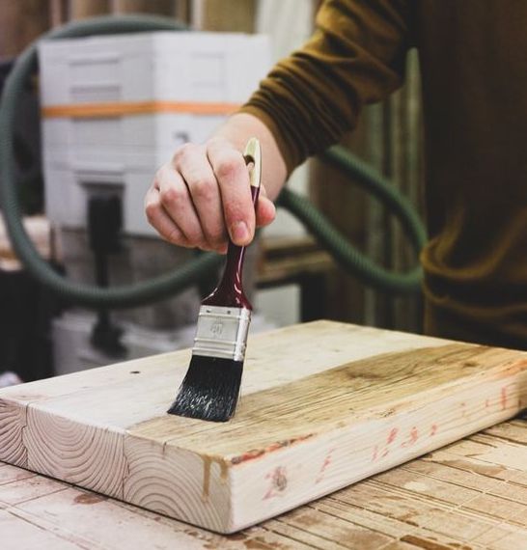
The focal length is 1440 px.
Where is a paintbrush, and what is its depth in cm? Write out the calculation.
Location: (220, 331)
Opposite edges: (203, 418), (257, 140)
Apparent size = sqrt((257 - 203)**2 + (418 - 140)**2) = 283 px
True size ~ 21.5 cm
Depth = focal length * true size / apparent size = 1440 * 21.5 / 283 = 109.4 cm
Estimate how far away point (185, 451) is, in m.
1.00
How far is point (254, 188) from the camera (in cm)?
115.5
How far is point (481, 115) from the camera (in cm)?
148.1
